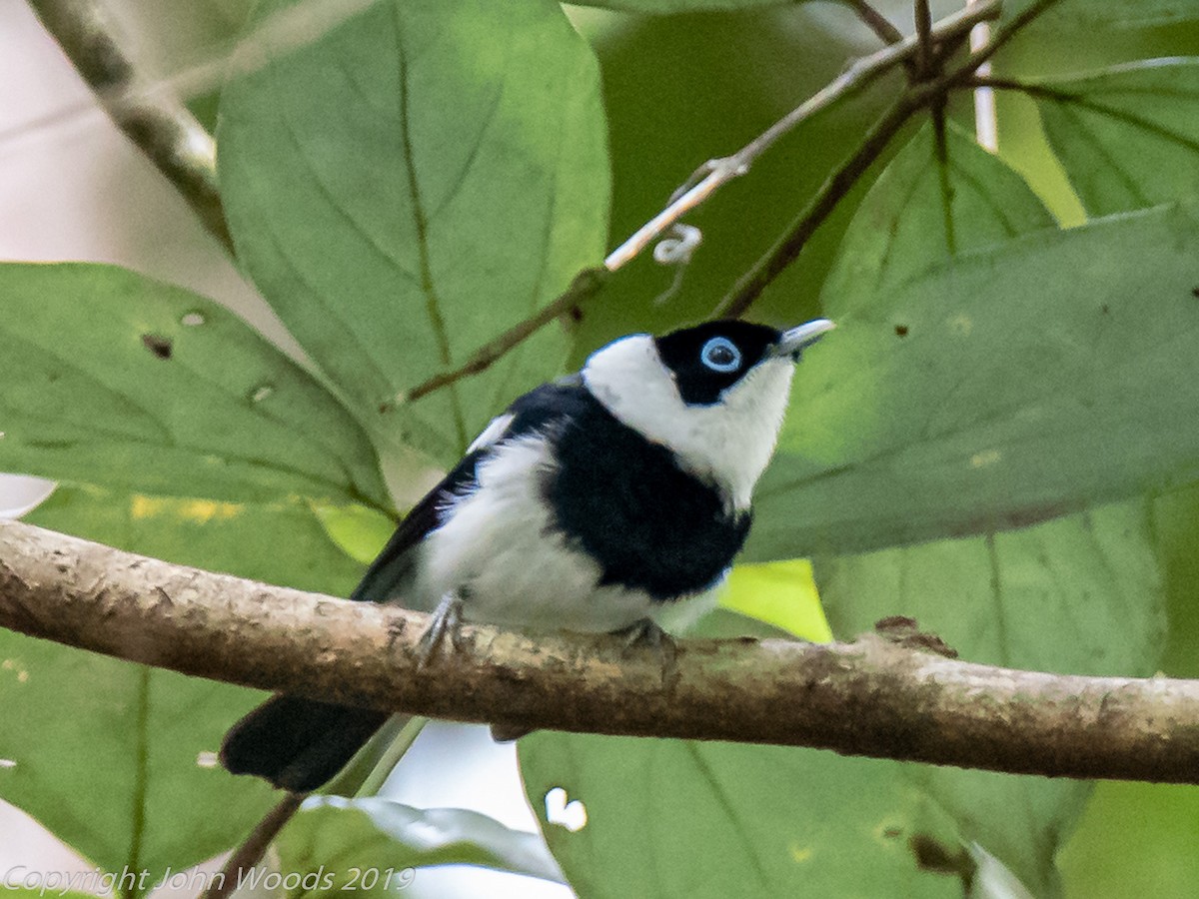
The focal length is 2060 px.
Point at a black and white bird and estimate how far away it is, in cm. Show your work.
Location: (571, 515)
Edge pixels: (230, 769), (825, 319)
Size in pixels = √((825 - 230)² + (769 - 319)²) = 746 px
Real size ≈ 13.0 cm
Depth = focal length × real size / size in pixels = 2060 × 13.0 / 746 = 35.9 cm
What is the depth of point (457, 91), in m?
0.317
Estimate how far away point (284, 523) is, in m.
0.327
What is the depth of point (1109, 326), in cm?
29.5
